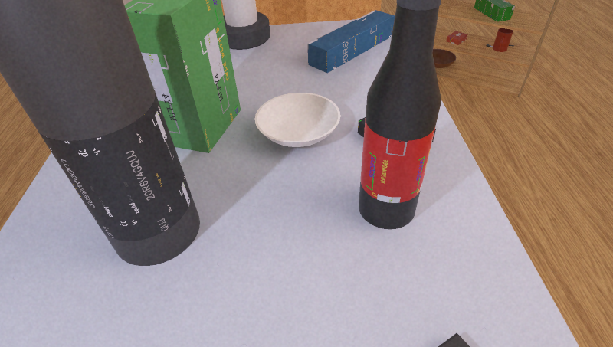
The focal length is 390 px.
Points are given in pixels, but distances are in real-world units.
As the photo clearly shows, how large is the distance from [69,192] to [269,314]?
0.291 meters

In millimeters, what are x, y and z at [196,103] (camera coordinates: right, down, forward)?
(-126, -81, 445)

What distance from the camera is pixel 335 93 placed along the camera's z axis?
1.918 feet

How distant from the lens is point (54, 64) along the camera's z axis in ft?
0.758

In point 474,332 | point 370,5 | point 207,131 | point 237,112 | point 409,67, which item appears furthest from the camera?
point 370,5

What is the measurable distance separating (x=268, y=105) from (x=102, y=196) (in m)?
0.268

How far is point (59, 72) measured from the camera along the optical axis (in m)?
0.235

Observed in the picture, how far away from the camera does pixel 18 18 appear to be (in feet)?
0.699

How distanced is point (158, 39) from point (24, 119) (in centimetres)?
212.9

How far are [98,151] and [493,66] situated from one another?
2.395m

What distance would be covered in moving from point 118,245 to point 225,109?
229 millimetres

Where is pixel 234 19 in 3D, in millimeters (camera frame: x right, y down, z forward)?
(-128, -272, 685)

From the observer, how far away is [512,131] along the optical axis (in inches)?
71.08

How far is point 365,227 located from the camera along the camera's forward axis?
15.70 inches

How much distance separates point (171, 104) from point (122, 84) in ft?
0.641

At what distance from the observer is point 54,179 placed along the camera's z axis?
1.542 ft

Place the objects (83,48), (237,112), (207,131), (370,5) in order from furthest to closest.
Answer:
(370,5), (237,112), (207,131), (83,48)

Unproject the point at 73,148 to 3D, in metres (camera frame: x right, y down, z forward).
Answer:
(-0.164, -0.018, 0.273)

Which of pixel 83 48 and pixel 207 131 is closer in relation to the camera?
pixel 83 48

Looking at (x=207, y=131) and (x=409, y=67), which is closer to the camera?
(x=409, y=67)

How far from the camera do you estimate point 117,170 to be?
0.960 ft

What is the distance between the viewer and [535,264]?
50.85 inches

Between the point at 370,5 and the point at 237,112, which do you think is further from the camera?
the point at 370,5
